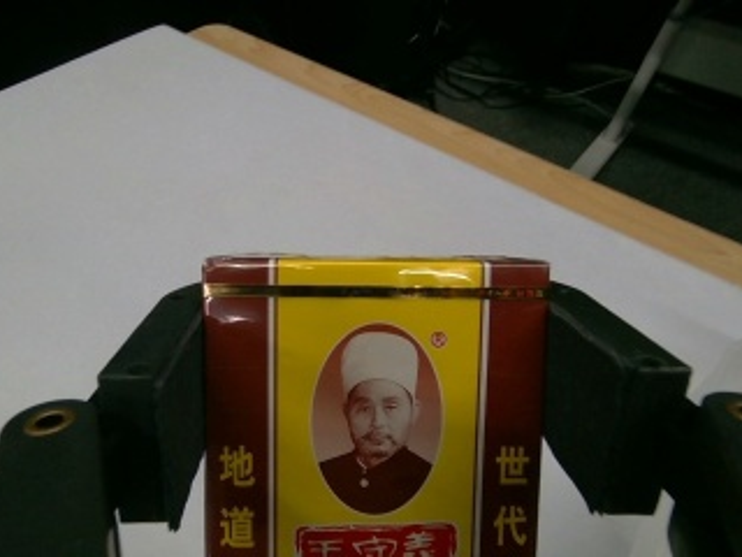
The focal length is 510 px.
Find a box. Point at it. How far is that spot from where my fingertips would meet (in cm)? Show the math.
Where the fingertips would meet: at (365, 307), depth ≈ 11.2 cm
Box: at (376, 353), depth ≈ 8.3 cm
Forward = object depth - fingertip depth = 8.3 - 11.2 = -2.9 cm
Right of the fingertips ≈ -0.1 cm
Down from the fingertips ≈ 0.6 cm
Total distance = sqrt(forward^2 + right^2 + down^2) = sqrt((-2.9)^2 + (-0.1)^2 + 0.6^2) = 3.0 cm
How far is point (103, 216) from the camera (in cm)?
33.2
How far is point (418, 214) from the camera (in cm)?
34.8
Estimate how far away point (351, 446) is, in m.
0.08
